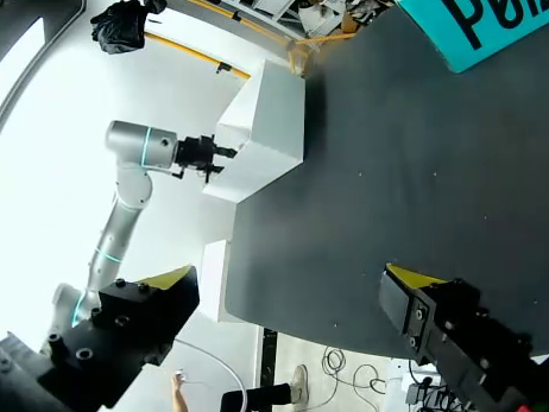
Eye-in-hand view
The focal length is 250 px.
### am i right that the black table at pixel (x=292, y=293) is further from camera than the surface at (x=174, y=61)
no

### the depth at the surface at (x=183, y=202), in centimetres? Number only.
165.6

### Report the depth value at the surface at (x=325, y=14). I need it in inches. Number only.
75.3

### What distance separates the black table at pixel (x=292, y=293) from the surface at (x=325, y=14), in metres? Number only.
2.546

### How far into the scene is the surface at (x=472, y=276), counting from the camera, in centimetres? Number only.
20.5

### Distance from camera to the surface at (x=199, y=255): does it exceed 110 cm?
yes

